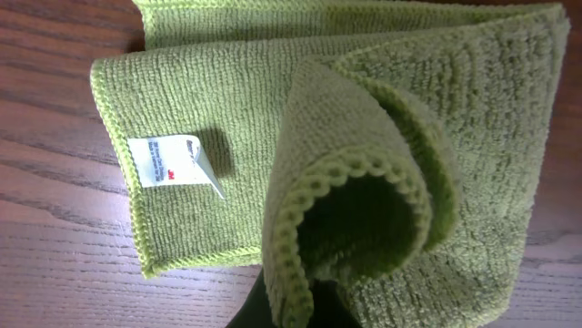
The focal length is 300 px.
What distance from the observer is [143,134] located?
0.11 m

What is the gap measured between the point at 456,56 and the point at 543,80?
1.38 inches

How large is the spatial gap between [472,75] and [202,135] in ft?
0.32

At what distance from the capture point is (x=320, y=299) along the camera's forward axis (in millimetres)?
62

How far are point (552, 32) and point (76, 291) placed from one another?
23.5 cm

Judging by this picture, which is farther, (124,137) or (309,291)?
(124,137)

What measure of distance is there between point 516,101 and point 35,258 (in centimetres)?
22.2

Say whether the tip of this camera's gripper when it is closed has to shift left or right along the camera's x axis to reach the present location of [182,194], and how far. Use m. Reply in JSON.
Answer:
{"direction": "left", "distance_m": 0.044}

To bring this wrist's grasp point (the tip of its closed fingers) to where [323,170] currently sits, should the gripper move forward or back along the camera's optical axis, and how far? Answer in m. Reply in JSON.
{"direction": "back", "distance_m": 0.032}

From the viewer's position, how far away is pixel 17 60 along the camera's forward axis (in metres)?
0.11

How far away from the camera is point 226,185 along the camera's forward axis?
0.12 metres

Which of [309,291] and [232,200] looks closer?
[309,291]

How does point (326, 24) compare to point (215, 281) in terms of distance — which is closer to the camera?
point (326, 24)

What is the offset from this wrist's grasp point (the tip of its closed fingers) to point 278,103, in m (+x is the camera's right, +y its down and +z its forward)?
(-0.003, -0.057, 0.016)

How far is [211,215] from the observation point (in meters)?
0.13

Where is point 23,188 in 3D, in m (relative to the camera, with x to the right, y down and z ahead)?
(-0.120, 0.011, 0.132)

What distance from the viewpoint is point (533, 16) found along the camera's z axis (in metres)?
0.10

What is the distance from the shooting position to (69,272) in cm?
14.8

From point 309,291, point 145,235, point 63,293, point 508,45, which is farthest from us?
point 63,293

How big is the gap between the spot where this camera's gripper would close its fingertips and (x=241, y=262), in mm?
51

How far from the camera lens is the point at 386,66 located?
9.8 cm

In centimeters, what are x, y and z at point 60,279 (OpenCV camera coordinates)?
(-11.6, 5.9, 14.9)

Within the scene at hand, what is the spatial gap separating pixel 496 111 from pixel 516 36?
0.03 m

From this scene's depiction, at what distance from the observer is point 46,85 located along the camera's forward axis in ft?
0.39

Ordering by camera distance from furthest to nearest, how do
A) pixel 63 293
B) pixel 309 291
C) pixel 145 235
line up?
pixel 63 293, pixel 145 235, pixel 309 291

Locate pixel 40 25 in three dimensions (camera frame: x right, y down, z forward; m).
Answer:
(-0.093, -0.052, 0.110)

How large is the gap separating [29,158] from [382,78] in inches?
5.89
